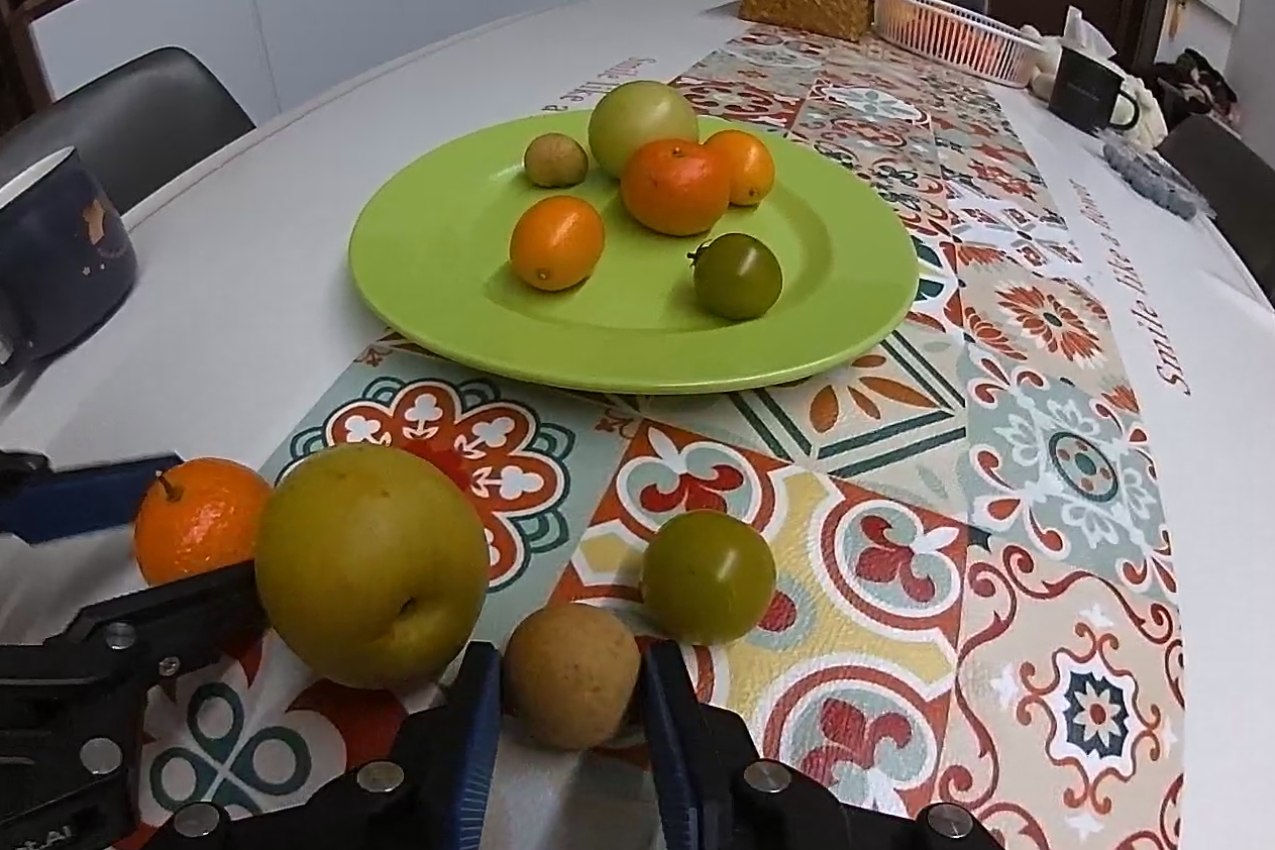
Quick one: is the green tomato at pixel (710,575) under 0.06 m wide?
yep

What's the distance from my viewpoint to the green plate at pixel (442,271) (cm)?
21.3

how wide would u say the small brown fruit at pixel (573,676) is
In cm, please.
2.5

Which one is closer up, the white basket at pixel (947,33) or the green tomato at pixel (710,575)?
green tomato

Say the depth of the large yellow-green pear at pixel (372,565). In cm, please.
10.3

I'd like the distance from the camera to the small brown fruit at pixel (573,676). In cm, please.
11.1

